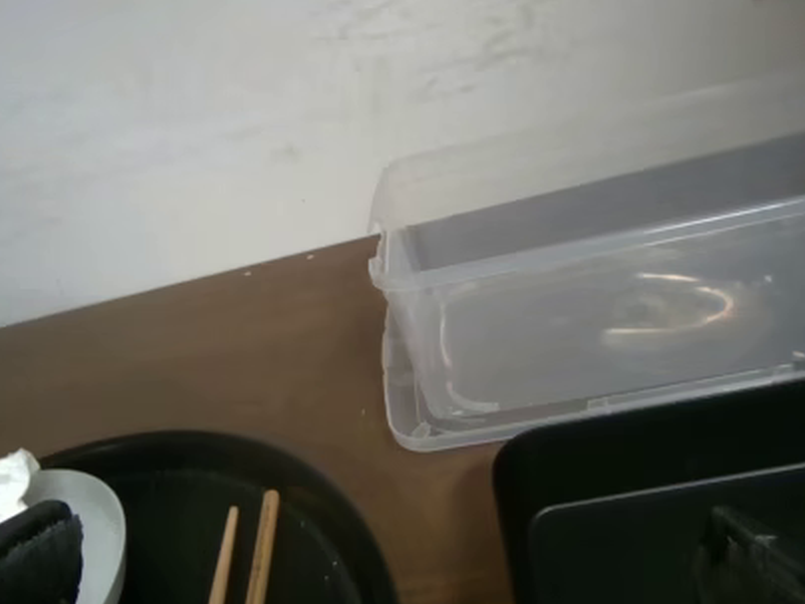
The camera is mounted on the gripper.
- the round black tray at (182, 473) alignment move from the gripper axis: 4.7 inches to the left; 7.1 inches down
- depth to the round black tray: 15.0 inches
